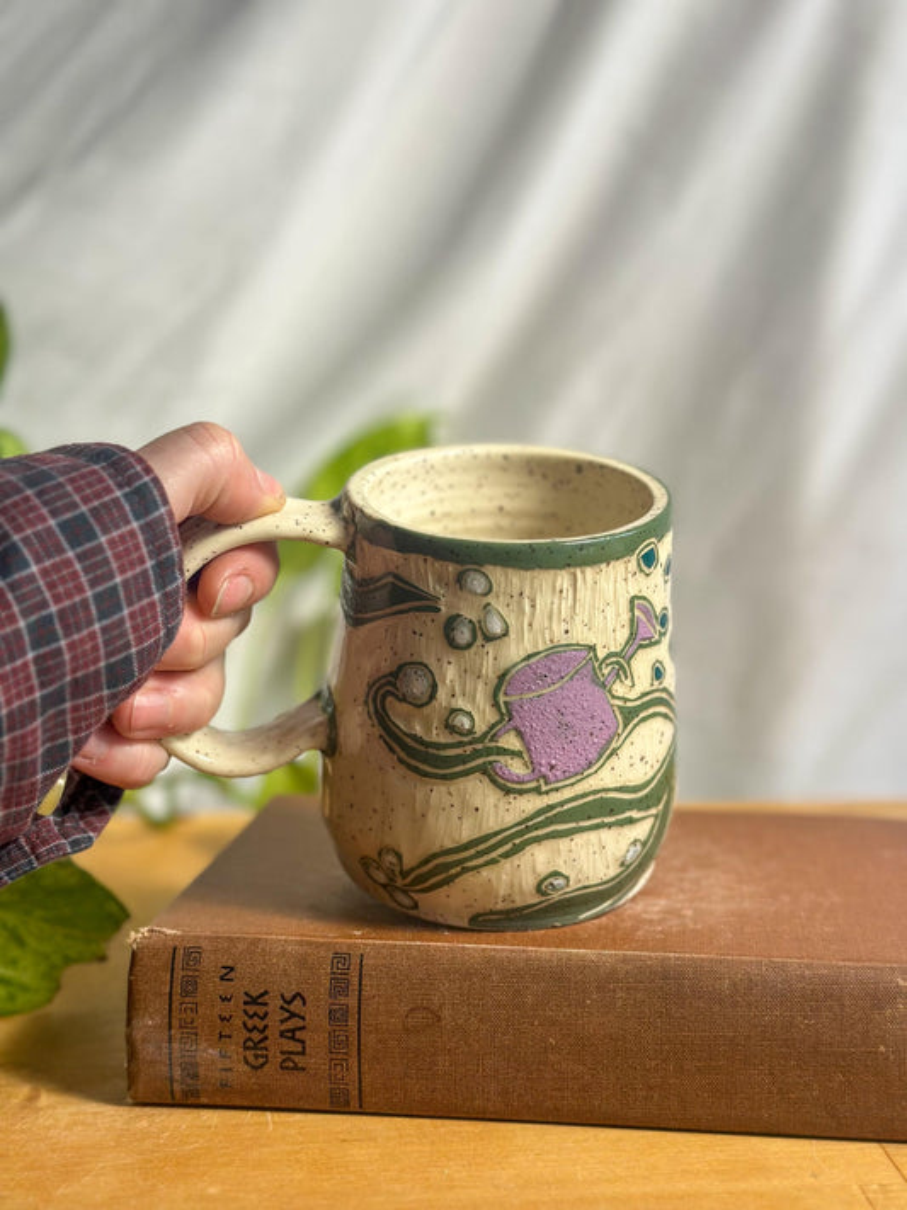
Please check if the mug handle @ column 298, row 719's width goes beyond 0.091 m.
No
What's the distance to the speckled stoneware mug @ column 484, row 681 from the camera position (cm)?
The depth is 53.0 cm.
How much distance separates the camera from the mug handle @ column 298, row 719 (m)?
Roughly 0.567 m.
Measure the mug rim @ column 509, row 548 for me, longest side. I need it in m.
0.078 m, roughly.
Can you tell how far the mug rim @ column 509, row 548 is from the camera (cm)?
I'd estimate 52.3 cm.
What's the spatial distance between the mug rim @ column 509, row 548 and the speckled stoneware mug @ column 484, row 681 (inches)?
Around 1.3 in, point to point.
